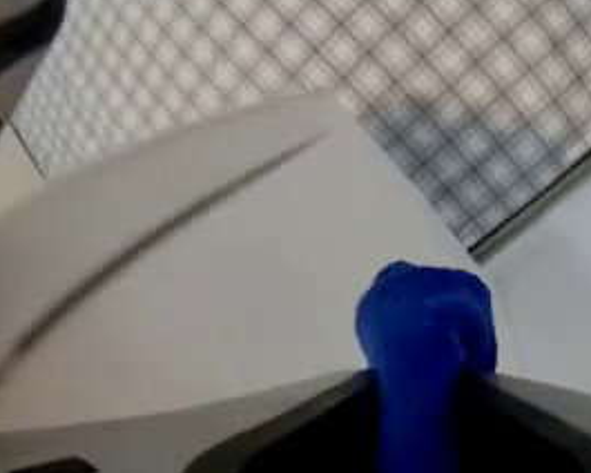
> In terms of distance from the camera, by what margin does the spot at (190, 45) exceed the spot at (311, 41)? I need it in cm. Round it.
11 cm.
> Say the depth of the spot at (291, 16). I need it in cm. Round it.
63 cm.
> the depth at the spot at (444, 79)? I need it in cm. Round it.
56 cm.
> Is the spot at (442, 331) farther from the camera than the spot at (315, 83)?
No.
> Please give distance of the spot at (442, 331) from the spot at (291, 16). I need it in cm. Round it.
72 cm.
